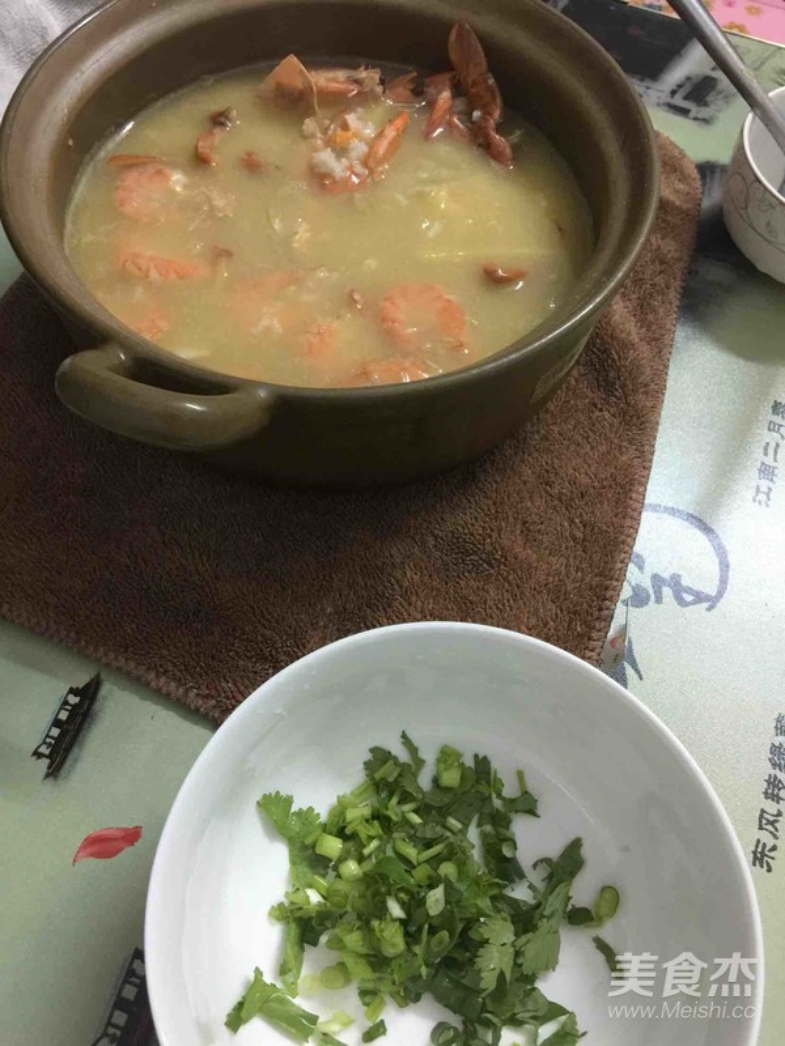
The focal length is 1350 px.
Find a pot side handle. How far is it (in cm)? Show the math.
Position in the image: (157, 405)
Endpoints: (55, 379), (259, 429)
Size in the image = sqrt((259 - 55)^2 + (429 - 379)^2) = 210 px
Physical size: about 7.0 cm
Depth = focal length * physical size / size in the image = 1350 * 7.0 / 210 = 45.0 cm
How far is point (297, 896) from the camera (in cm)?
46.5
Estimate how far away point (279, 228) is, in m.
0.586
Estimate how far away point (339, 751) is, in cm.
49.6
